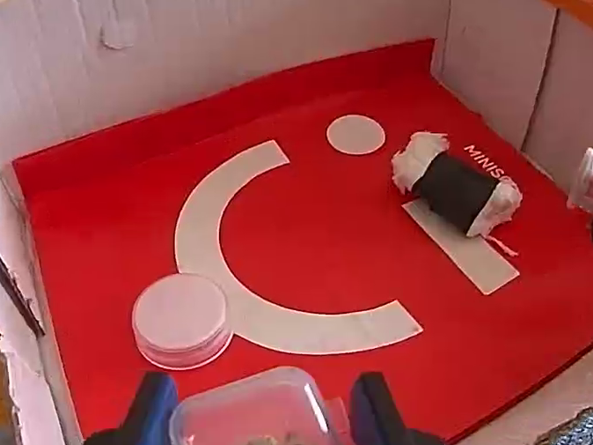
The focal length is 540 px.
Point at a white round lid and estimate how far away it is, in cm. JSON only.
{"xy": [182, 322], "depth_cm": 20.2}
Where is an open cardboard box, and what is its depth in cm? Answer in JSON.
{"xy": [193, 27], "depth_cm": 24.8}
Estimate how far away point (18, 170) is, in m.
0.249
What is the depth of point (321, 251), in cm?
23.8
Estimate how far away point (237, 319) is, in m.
0.215
